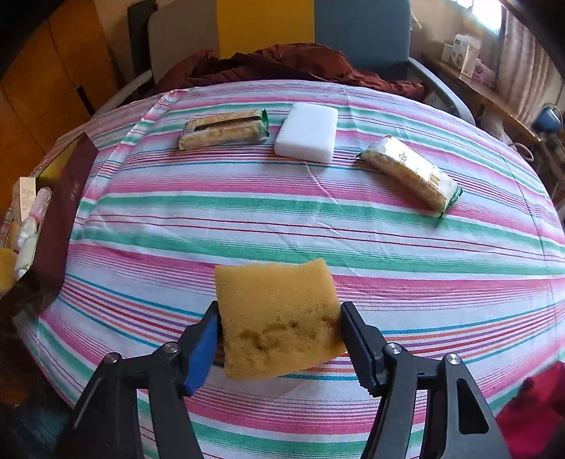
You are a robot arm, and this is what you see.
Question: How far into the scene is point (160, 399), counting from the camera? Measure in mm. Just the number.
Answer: 47

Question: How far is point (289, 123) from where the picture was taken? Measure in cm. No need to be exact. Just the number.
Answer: 21

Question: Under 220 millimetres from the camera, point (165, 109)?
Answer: No.

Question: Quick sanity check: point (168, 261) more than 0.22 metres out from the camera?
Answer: No.

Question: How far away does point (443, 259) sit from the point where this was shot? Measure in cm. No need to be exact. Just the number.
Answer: 15

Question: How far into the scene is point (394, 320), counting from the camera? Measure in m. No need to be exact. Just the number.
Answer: 0.13

